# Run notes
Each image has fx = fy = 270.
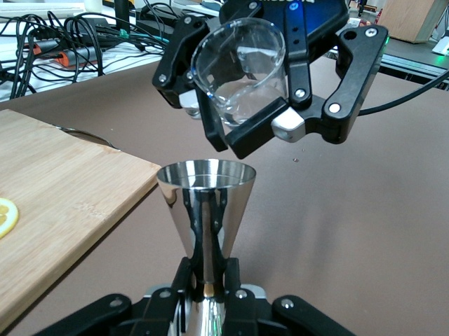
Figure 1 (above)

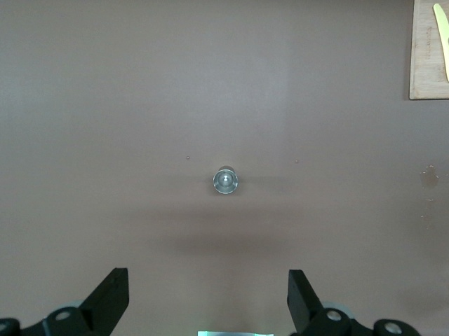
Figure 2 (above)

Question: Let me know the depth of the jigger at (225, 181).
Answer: 63 cm

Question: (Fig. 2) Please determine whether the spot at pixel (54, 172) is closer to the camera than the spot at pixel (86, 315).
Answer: no

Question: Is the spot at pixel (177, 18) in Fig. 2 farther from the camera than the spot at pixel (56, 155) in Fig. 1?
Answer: yes

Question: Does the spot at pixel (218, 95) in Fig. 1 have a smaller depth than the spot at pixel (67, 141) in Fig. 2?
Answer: yes

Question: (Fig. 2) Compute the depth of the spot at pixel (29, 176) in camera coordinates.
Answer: 64 cm

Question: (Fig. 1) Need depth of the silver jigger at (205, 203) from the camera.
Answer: 12 cm

